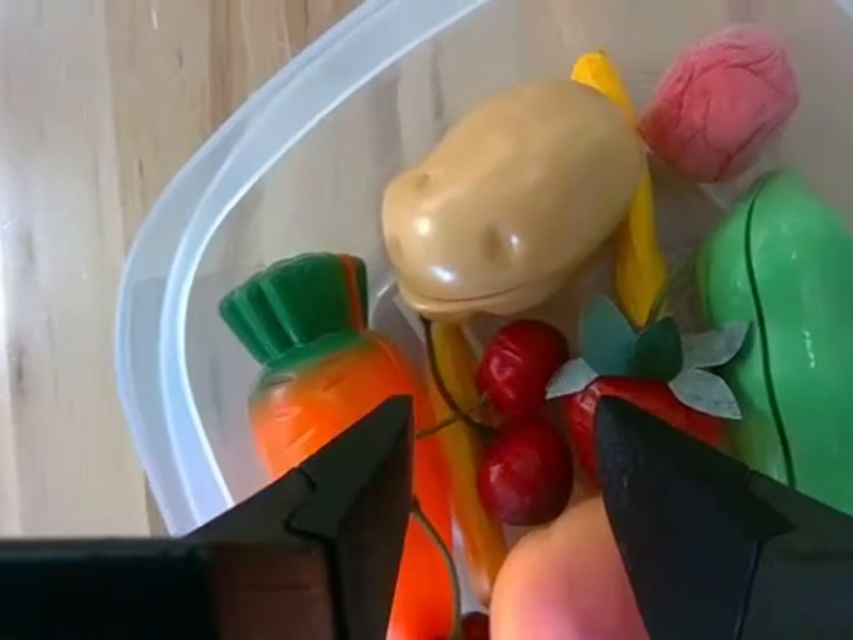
Q: To move the view from the green pod near (781, 281) over to the dark red berry near (526, 459), should the frame pan left or right?
A: left
Q: If the gripper drifted off the green pod near (781, 281) and ended up over the dark red berry near (526, 459), which way did it drift, left or right?
A: left
Q: To centre the pink ball near (725, 100) in a zoomed-in view, which direction should the image itself be dragged, left or right?
A: left
Q: If you kept only the pixel columns with index above width / 2, would the pink ball near (725, 100) still be visible?
A: yes
Q: If you slide a sheet of paper up over the printed photo from its bottom edge, which of the pink ball near (725, 100) or the green pod near (781, 281) gets hidden first?
A: the green pod
